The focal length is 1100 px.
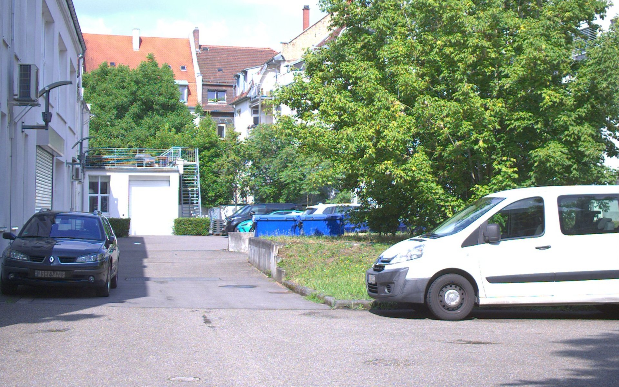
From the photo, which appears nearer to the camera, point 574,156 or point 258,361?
point 258,361

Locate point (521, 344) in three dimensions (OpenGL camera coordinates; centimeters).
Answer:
(232, -166, -1195)

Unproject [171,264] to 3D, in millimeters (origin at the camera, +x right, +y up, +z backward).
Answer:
(-3816, -2078, -30980)

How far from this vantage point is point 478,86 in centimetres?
2533

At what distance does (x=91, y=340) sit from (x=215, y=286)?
34.6 feet

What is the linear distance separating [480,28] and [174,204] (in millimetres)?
46337

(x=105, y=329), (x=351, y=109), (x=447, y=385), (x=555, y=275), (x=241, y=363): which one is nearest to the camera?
(x=447, y=385)

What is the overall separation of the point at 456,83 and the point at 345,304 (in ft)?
33.6

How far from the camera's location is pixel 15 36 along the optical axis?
20819mm

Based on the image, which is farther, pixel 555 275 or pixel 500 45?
pixel 500 45

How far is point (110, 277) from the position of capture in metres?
18.4

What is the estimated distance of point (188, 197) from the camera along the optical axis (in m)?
66.7

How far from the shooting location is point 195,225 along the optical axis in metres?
64.8

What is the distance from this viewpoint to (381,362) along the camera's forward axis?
1032 cm

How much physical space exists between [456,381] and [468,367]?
3.21 feet

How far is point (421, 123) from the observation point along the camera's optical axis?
84.3ft

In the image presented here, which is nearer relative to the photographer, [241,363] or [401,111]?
[241,363]

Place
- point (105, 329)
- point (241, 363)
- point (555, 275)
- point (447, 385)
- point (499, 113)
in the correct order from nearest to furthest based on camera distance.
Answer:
1. point (447, 385)
2. point (241, 363)
3. point (105, 329)
4. point (555, 275)
5. point (499, 113)

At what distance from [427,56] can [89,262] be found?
12.3 m

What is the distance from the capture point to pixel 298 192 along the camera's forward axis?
73.6 metres

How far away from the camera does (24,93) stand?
75.8 ft

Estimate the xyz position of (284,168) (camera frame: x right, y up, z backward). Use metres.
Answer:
(-1.55, 1.39, -73.49)

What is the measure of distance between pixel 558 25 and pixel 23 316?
1289 centimetres
